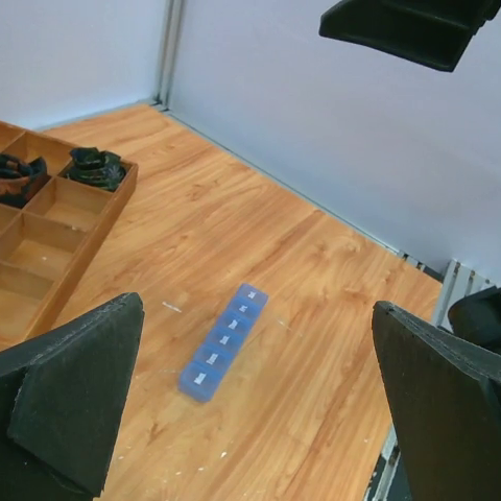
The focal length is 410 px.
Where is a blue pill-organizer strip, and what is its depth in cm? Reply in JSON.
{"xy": [201, 376], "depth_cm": 42.8}
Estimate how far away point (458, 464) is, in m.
0.084
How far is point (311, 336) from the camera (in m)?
0.541
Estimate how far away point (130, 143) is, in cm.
75.1
